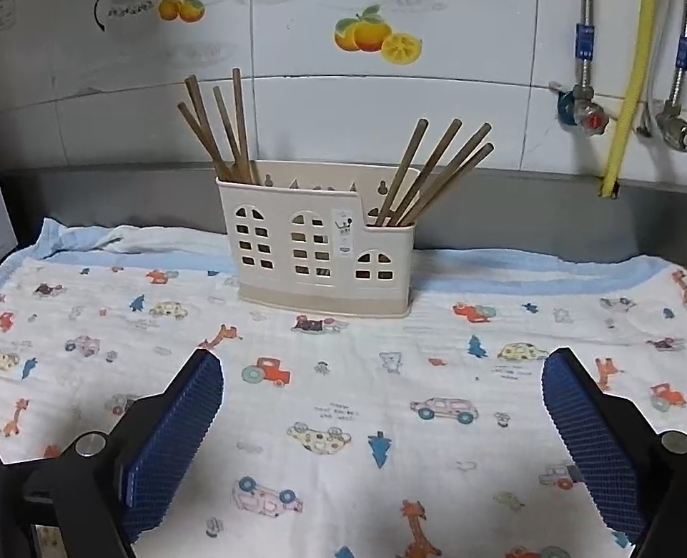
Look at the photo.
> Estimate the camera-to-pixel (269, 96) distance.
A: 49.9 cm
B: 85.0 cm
A
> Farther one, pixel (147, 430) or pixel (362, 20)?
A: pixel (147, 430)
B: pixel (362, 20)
B
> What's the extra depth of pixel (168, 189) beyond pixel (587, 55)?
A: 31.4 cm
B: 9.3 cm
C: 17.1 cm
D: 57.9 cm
C
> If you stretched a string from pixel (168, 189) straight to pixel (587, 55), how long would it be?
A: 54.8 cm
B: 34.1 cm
A
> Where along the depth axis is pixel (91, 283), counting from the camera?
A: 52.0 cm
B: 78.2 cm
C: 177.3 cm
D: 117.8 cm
A
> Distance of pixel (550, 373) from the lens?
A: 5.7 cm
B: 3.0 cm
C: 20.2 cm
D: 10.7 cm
D
